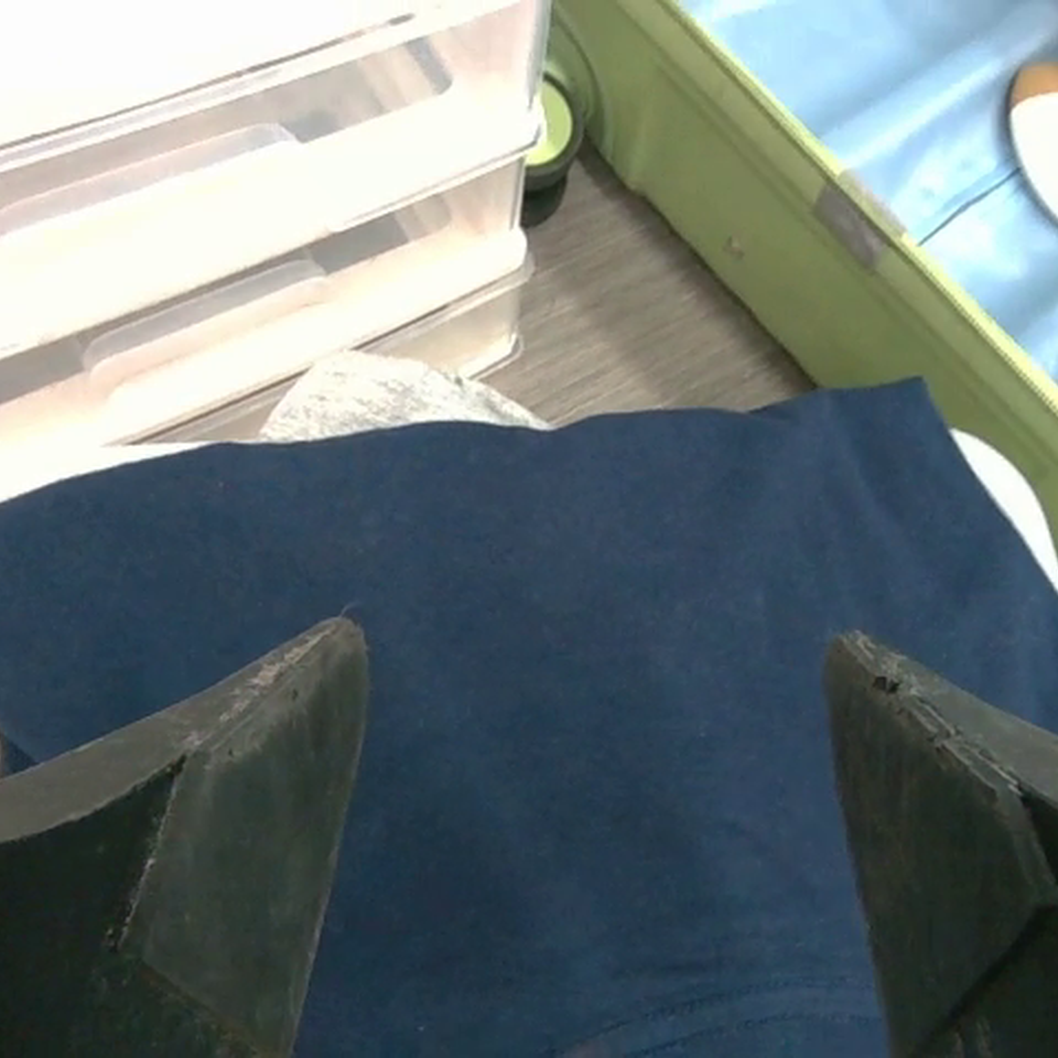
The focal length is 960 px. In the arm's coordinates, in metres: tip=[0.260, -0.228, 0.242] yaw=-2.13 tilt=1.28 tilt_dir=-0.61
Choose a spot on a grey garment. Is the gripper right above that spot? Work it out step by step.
Grey garment: pixel (364, 391)
Going straight down, the gripper lands at: (544, 745)
Gap right in the picture ≈ -0.050 m
Gap up in the picture ≈ 0.095 m
Picture right, in the arm's axes = (cos(yaw), sin(yaw)) = (cos(-2.13), sin(-2.13)) = (-0.531, -0.848)
Picture up, in the arm's axes = (-sin(yaw), cos(yaw)) = (0.848, -0.531)
Move = gap right × picture right + gap up × picture up = -0.050 × (-0.531, -0.848) + 0.095 × (0.848, -0.531) = (0.107, -0.008) m
Goal = tip + move = (0.260, -0.228) + (0.107, -0.008) = (0.367, -0.236) m
Length of the move = √(0.107² + (-0.008)²) = 0.107 m
Lined up (within 0.02 m)? 0.107 ≥ 0.02, so no
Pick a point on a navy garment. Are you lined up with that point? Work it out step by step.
Navy garment: pixel (598, 574)
Going straight down, the gripper lands at: (544, 745)
Gap right in the picture ≈ 0.012 m
Gap up in the picture ≈ 0.041 m
Picture right, in the arm's axes = (cos(yaw), sin(yaw)) = (cos(-2.13), sin(-2.13)) = (-0.531, -0.848)
Picture up, in the arm's axes = (-sin(yaw), cos(yaw)) = (0.848, -0.531)
Move = gap right × picture right + gap up × picture up = 0.012 × (-0.531, -0.848) + 0.041 × (0.848, -0.531) = (0.028, -0.032) m
Goal = tip + move = (0.260, -0.228) + (0.028, -0.032) = (0.288, -0.260) m
Length of the move = √(0.028² + (-0.032)²) = 0.043 m
Lined up (within 0.02 m)? 0.043 ≥ 0.02, so no
